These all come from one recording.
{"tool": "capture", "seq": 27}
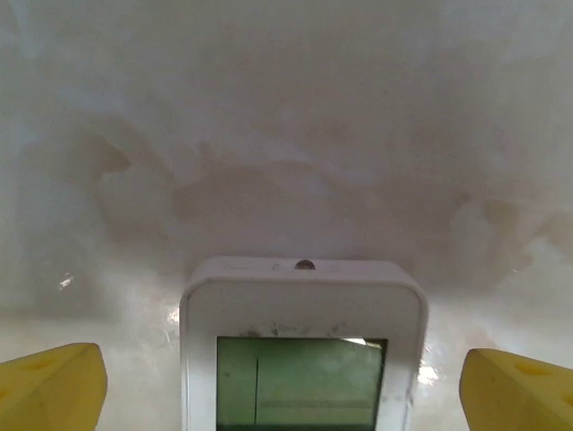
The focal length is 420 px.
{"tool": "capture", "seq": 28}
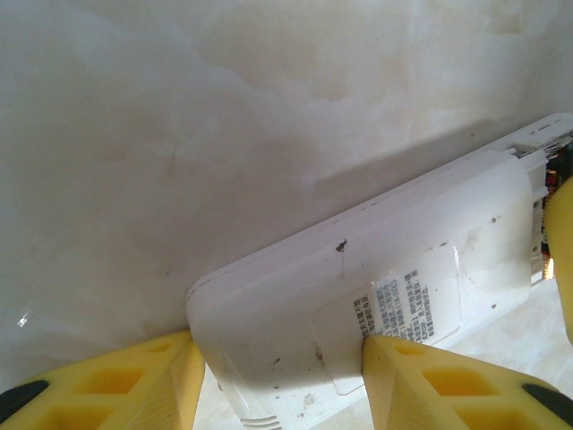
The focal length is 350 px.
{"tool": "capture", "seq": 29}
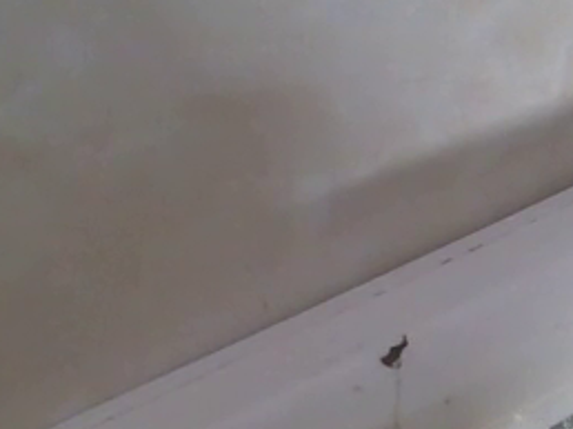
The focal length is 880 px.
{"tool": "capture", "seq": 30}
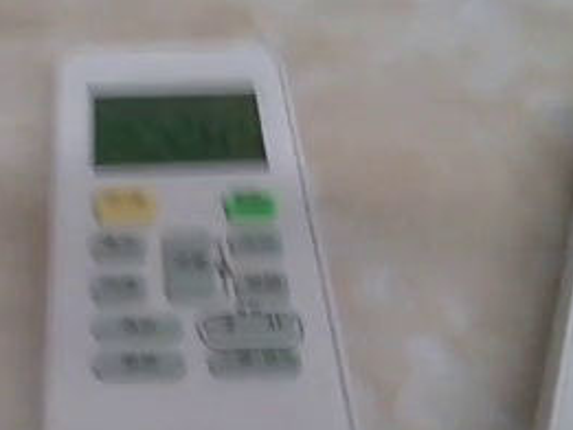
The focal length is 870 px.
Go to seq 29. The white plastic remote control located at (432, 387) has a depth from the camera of eight centimetres.
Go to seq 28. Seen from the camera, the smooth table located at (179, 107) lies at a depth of seven centimetres.
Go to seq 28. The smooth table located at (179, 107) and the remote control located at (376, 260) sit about six centimetres from each other.
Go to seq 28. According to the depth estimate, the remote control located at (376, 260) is eight centimetres from the camera.
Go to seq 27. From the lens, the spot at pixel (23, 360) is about eight centimetres away.
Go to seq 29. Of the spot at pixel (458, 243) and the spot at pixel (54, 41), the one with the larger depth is the spot at pixel (458, 243).
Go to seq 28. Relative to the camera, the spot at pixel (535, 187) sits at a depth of ten centimetres.
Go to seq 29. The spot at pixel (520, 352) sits eight centimetres from the camera.
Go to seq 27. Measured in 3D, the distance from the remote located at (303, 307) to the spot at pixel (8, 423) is six centimetres.
